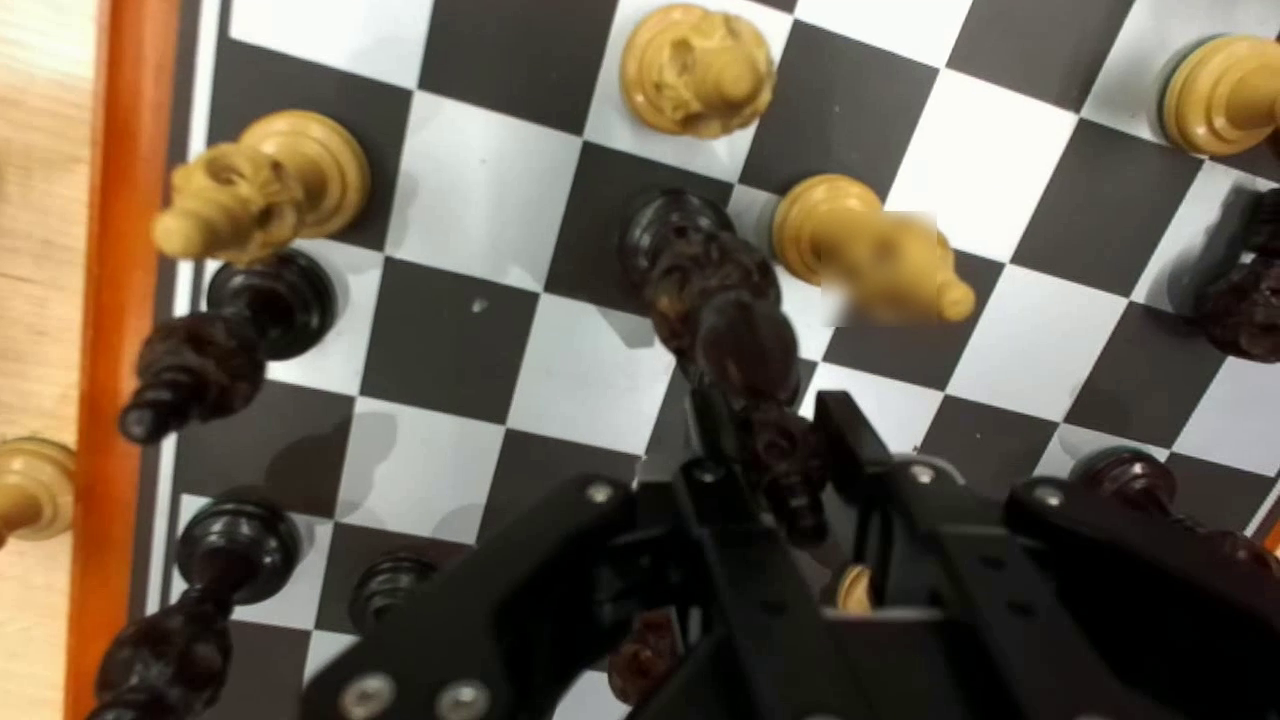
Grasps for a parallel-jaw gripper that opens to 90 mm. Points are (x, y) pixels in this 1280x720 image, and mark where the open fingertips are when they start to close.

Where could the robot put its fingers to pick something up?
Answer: [[816, 157], [942, 331]]

